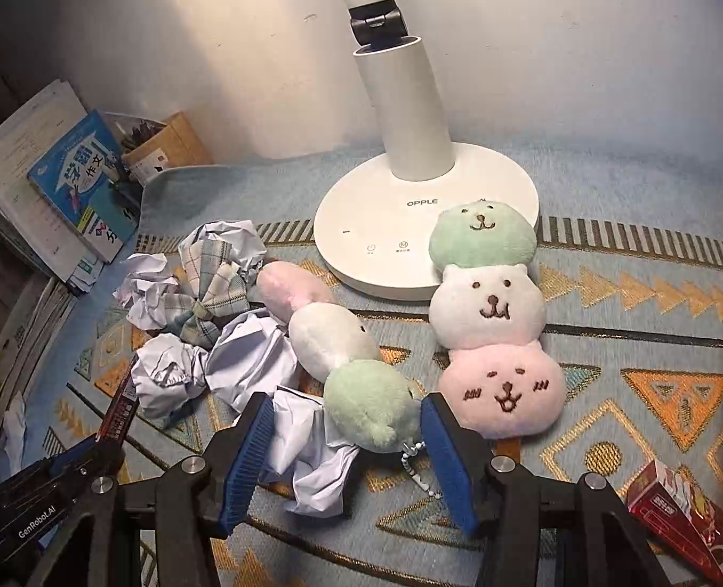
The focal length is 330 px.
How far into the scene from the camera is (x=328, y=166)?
31.5 centimetres

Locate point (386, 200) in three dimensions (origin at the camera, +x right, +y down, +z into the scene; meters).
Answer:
(0.018, -0.066, 0.225)

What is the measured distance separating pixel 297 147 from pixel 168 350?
0.264 m

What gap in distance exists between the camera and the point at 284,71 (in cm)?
26.1

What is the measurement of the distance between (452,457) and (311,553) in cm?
9.5

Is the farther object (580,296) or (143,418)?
(143,418)

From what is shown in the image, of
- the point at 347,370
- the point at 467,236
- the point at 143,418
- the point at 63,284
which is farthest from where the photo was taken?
the point at 63,284

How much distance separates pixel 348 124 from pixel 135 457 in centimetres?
34.6

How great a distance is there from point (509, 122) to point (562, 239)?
5.16 inches

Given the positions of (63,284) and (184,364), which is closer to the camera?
(184,364)

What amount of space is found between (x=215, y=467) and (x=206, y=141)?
0.407 meters

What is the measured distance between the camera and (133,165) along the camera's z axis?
0.964 ft

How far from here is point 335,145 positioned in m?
0.322

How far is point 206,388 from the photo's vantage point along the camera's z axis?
19.3 centimetres

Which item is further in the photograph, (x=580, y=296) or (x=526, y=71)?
(x=526, y=71)

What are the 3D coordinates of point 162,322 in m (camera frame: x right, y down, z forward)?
(-0.153, 0.020, 0.220)

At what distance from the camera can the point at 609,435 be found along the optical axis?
0.106 m

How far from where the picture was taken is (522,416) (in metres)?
0.107

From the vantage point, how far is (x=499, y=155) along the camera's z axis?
220mm

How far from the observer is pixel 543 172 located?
0.219 m

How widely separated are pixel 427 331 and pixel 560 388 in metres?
0.077

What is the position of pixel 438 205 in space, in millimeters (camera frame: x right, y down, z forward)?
(50, -57, 204)

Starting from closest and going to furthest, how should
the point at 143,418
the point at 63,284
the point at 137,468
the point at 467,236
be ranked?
the point at 467,236
the point at 137,468
the point at 143,418
the point at 63,284
